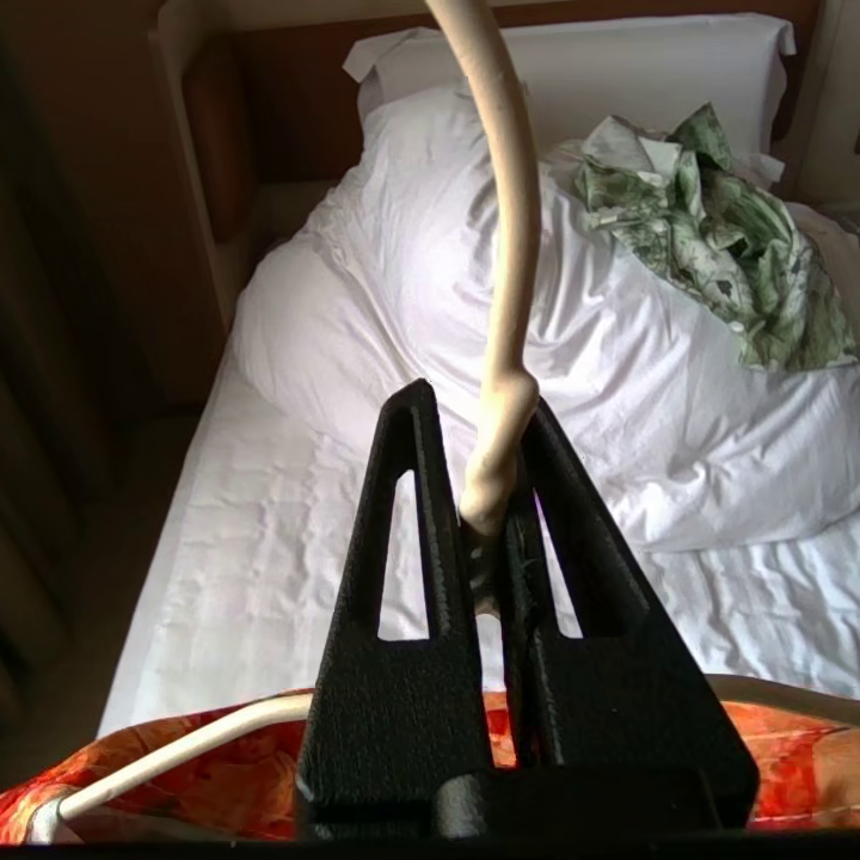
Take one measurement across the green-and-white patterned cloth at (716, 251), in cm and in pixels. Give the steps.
True size ≈ 16.6 cm
Opposite edges: (674, 283), (781, 202)
Apparent size = √((781 - 674)² + (283 - 202)²) = 134 px
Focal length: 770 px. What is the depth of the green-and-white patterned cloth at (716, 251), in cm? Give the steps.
Depth = focal length × true size / apparent size = 770 × 16.6 / 134 = 95.4 cm
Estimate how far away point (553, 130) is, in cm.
134.5
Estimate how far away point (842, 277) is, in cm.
103.6
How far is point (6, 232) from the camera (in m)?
1.763
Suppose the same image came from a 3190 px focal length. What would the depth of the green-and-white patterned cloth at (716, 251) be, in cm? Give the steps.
Depth = focal length × true size / apparent size = 3190 × 16.6 / 134 = 395.2 cm
